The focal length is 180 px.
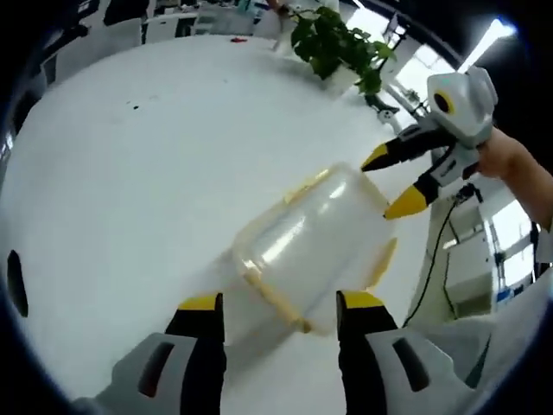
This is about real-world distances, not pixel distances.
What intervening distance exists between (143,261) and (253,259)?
0.120 metres

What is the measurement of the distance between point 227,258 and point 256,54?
72.4 centimetres

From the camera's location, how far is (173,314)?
132 mm

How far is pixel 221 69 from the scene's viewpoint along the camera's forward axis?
0.365 metres

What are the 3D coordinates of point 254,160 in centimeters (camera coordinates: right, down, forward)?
(-3.8, -6.8, 25.4)

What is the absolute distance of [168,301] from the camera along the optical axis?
13.7 cm

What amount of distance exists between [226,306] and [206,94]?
36.2 centimetres

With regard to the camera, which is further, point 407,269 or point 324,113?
point 324,113

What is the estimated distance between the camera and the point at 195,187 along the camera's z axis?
20.3cm

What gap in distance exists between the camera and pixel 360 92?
0.530 metres

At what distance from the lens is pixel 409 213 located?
152mm

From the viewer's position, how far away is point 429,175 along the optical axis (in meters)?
0.140

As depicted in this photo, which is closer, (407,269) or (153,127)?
(153,127)

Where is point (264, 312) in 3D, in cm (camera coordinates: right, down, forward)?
(-1.7, 10.7, 16.7)

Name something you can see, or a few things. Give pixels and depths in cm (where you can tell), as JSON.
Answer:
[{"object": "clear plastic container", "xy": [312, 238]}, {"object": "potted green plant", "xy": [332, 42]}, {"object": "white table", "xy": [129, 173], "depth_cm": 17.3}]

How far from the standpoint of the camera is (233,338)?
143mm

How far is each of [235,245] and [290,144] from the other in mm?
196

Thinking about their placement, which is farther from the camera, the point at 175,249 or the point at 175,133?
the point at 175,133
